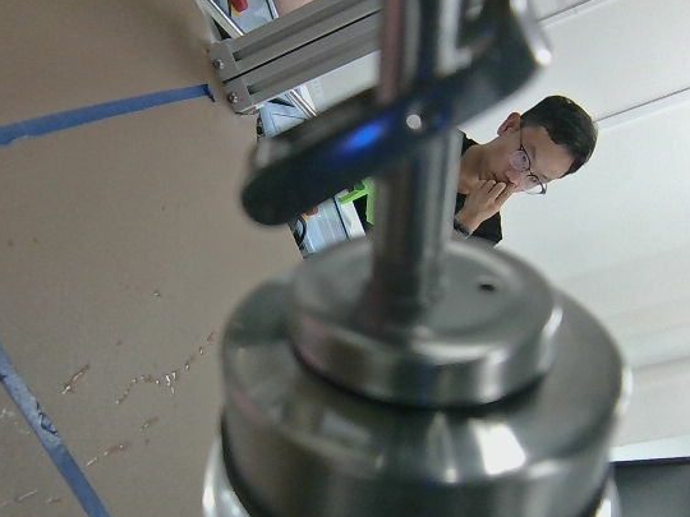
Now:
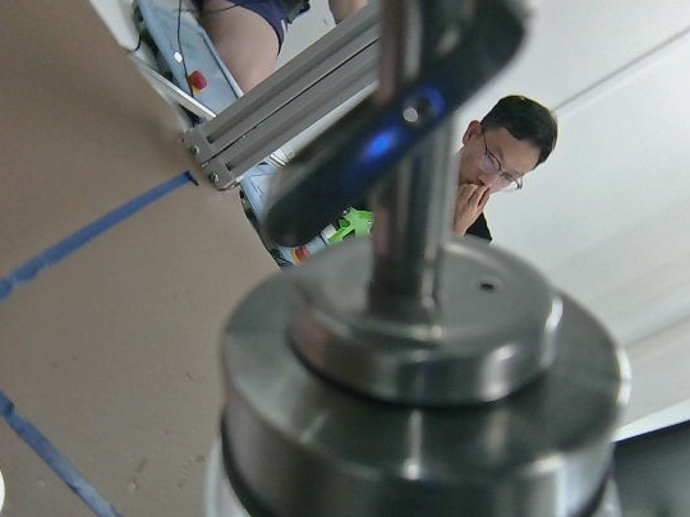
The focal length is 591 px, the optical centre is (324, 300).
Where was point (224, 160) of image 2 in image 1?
[246, 82]
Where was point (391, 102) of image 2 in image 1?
moved
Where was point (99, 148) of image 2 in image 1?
[114, 32]
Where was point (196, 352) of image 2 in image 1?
[170, 271]
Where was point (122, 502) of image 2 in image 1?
[50, 402]
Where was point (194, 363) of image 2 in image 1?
[166, 280]
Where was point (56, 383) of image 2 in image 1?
[6, 261]
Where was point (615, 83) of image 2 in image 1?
[664, 112]
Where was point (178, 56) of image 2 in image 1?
out of view
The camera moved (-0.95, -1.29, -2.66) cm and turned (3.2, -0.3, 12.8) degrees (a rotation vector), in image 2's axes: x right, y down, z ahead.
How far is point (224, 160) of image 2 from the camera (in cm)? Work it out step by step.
In image 1: (246, 82)
Lens distortion: small
Corrected for the turn = (246, 82) rotated by (-3.2, 0.3, -12.8) degrees = (209, 140)
Parallax in y = 140 - 160 = -20 px
Pixels from centre = 140 - 300 = -160 px
Depth = (focal length * move down - pixels from centre * move ahead) / parallax = (591 * (-1.29) - (-160) * (-2.66)) / (-20) = (-762.39 - 425.6) / (-20) = -1187.99 / (-20) = 59.4 cm
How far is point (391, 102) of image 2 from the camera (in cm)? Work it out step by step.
In image 1: it moved, so can't triangulate
Estimated depth ≈ 13.6 cm
